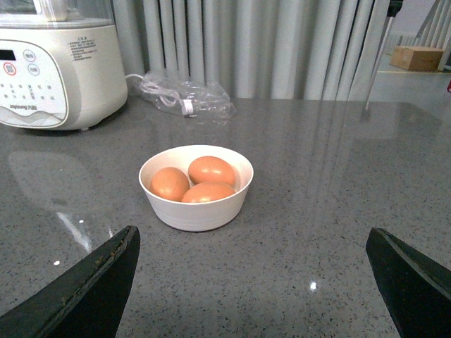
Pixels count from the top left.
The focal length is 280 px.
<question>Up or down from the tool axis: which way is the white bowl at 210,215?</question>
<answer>Down</answer>
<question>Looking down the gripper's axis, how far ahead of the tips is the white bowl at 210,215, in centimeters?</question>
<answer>13.2 centimeters</answer>
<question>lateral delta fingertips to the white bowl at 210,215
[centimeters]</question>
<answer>Left 2.3 centimeters</answer>
